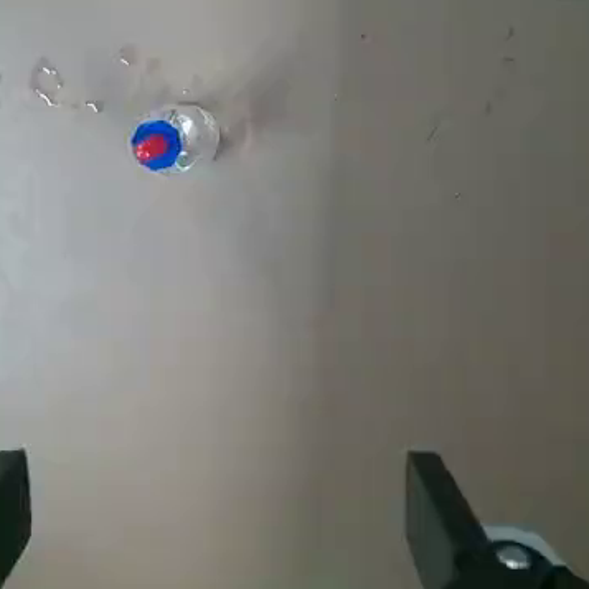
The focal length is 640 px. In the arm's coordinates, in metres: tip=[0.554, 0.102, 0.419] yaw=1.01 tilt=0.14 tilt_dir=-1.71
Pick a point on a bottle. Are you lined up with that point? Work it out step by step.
Bottle: at (177, 137)
Going straight down, the gripper lands at: (311, 216)
Offset right in the picture ≈ -0.091 m
Offset up in the picture ≈ 0.072 m
Picture right, in the arm's axes = (cos(yaw), sin(yaw)) = (cos(1.01), sin(1.01)) = (0.532, 0.847)
Picture up, in the arm's axes = (-sin(yaw), cos(yaw)) = (-0.847, 0.532)
Move = offset right × picture right + offset up × picture up = -0.091 × (0.532, 0.847) + 0.072 × (-0.847, 0.532) = (-0.109, -0.039) m
New position = tip + move = (0.554, 0.102) + (-0.109, -0.039) = (0.445, 0.063) m
Distance to move = √((-0.109)² + (-0.039)²) = 0.116 m
Lined up (within 0.02 m)? 0.116 ≥ 0.02, so no
